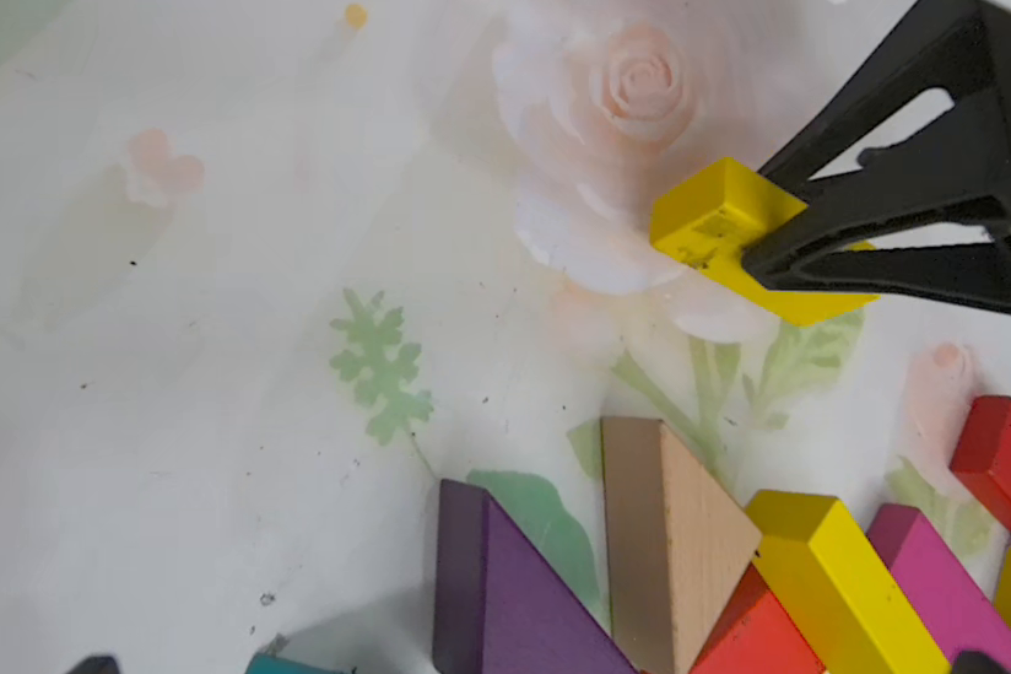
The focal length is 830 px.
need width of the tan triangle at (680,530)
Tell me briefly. I'd say 3.9 centimetres.
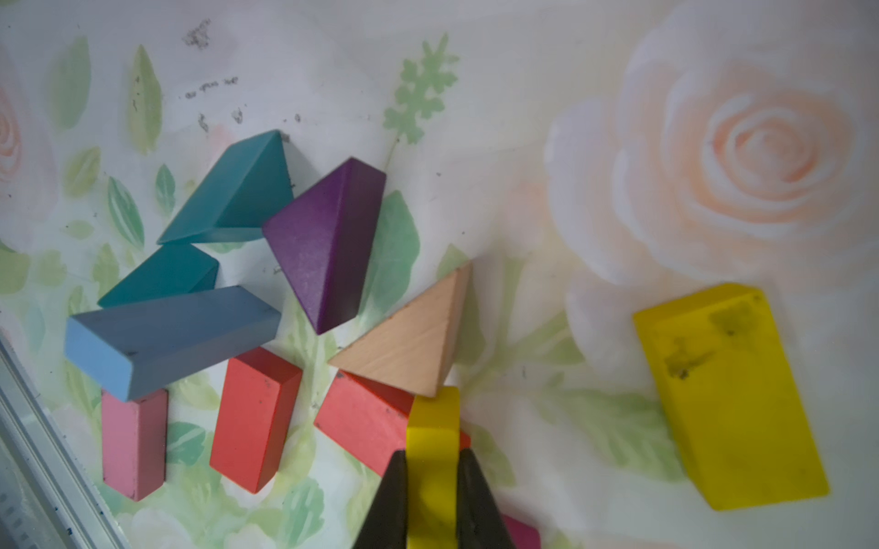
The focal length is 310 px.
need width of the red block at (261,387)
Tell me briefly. I'd say 3.2 centimetres.
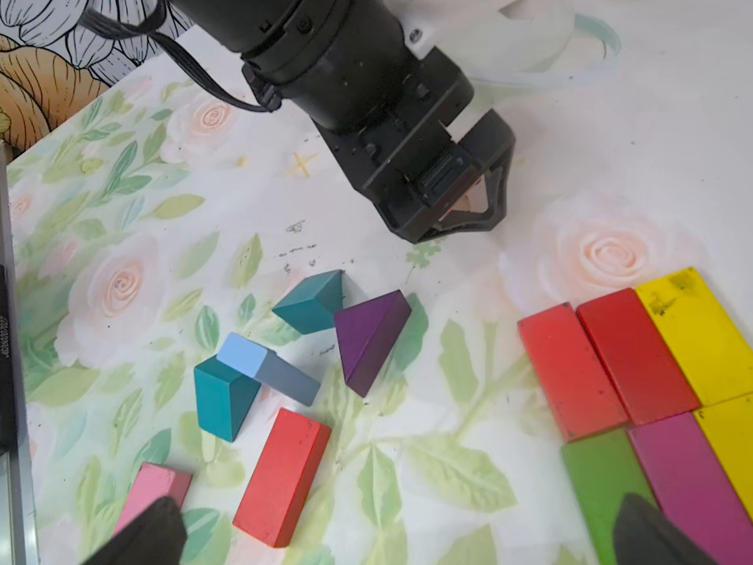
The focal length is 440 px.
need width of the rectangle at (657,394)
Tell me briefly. I'd say 3.0 centimetres.
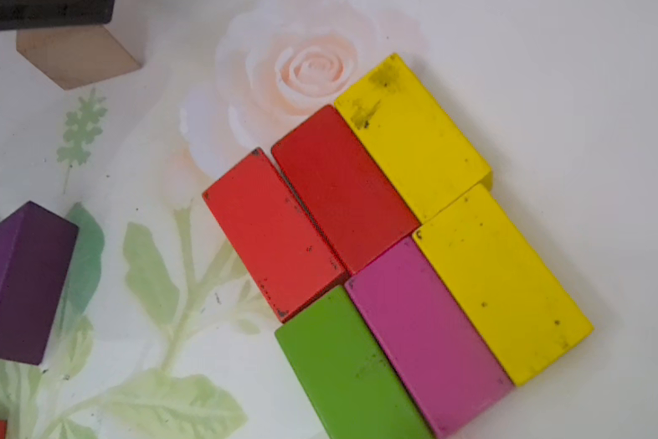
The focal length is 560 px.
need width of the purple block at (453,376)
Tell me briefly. I'd say 2.8 centimetres.
